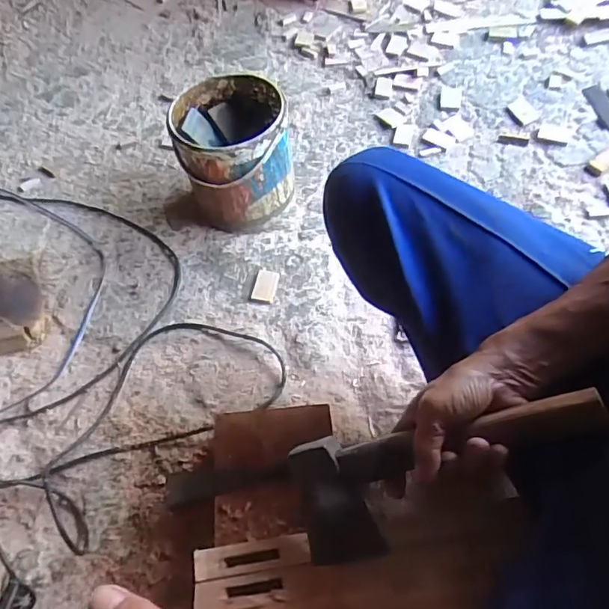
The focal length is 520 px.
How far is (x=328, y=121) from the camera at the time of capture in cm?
104.6

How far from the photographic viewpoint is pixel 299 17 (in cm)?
120.5

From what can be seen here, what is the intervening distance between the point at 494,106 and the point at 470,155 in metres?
0.147

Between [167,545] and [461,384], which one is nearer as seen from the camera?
[461,384]

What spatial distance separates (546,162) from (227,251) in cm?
59.8

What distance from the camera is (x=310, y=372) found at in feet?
2.495

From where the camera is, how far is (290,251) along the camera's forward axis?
0.872 meters

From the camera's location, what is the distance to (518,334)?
442 millimetres

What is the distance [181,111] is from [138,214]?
0.221m

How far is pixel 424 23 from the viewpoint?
117.5cm

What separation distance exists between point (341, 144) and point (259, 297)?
375 mm

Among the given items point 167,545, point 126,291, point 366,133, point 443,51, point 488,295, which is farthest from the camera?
point 443,51

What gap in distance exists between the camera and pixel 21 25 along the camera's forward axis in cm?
121.0

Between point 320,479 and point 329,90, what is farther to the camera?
point 329,90

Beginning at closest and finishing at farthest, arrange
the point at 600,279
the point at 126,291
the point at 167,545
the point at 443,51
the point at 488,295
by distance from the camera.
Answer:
the point at 600,279 → the point at 488,295 → the point at 167,545 → the point at 126,291 → the point at 443,51

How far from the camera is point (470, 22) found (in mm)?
1173

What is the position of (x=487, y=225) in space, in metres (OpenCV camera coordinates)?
(0.174, -0.075, 0.494)

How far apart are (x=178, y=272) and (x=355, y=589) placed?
1.837ft

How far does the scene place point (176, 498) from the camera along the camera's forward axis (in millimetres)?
623

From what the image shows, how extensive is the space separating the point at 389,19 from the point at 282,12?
0.810 ft

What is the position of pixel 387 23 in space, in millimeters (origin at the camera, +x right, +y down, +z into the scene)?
(189, -637, 1176)

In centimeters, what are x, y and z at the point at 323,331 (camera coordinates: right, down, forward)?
(2.9, 4.0, 79.0)

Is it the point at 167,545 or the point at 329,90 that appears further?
the point at 329,90
